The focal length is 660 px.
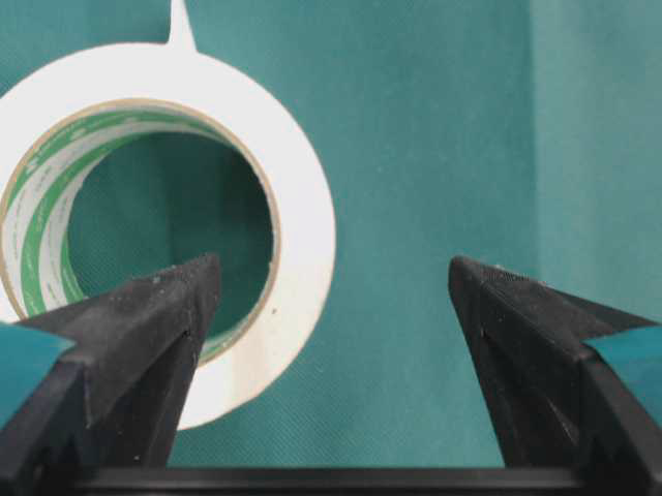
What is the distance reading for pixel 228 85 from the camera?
5.73 inches

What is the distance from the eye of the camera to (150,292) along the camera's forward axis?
0.365ft

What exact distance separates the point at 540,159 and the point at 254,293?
10.3 cm

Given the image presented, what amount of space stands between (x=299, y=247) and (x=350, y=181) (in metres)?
0.07

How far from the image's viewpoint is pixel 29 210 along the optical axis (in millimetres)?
155

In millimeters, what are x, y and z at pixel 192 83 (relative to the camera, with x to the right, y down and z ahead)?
(-28, -35, 145)

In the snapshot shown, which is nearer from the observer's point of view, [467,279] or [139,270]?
[467,279]

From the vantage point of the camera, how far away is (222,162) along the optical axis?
200mm

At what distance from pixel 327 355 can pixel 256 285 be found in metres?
0.03

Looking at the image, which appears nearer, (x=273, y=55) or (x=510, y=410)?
(x=510, y=410)

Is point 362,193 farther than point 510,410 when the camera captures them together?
Yes

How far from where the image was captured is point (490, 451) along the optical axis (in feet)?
0.69

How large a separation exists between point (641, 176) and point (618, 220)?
0.02m

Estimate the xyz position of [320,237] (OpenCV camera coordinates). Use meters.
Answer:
(0.000, -0.001, 0.147)

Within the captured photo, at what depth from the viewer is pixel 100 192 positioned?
192 millimetres

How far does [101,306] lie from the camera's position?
0.331 feet

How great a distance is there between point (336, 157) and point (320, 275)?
0.233ft

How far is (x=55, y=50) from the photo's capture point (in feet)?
0.64

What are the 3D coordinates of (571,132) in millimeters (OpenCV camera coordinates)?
(83, -36, 218)

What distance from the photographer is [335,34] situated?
21.2 centimetres

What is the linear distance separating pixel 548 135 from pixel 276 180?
113 millimetres
